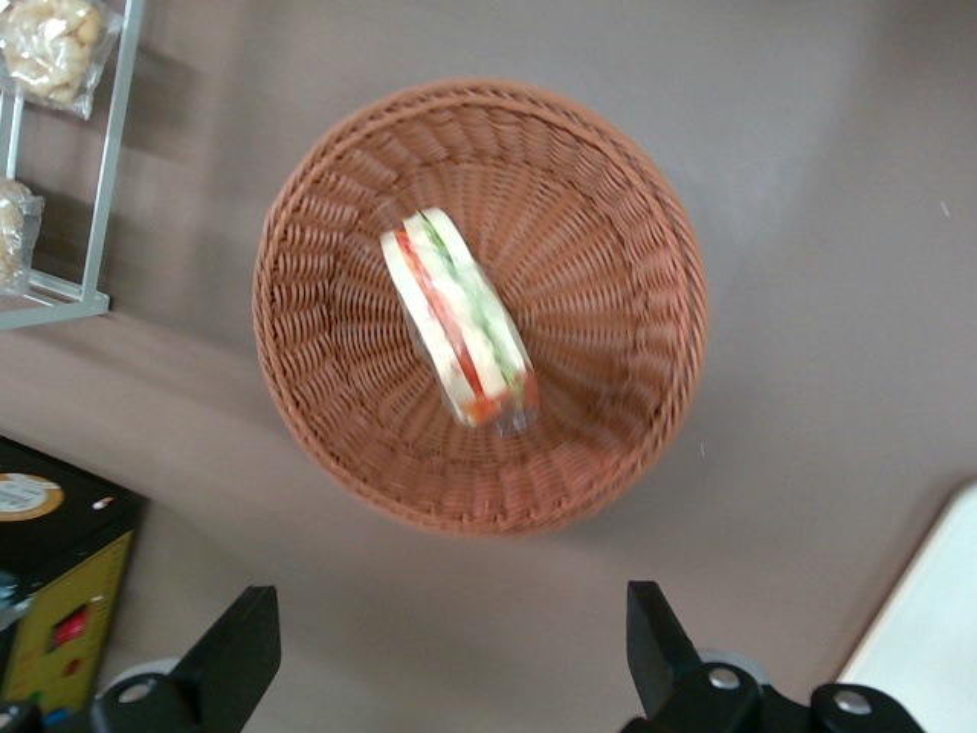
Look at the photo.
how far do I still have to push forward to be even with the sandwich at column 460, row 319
17.7cm
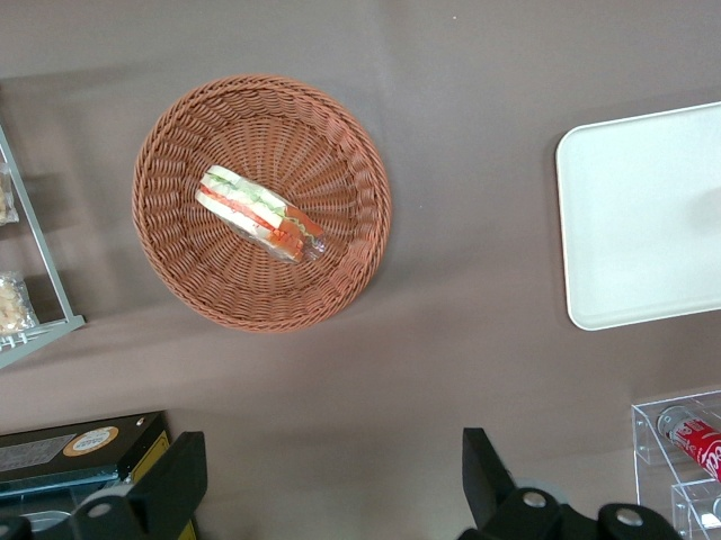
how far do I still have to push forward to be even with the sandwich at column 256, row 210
29.5cm
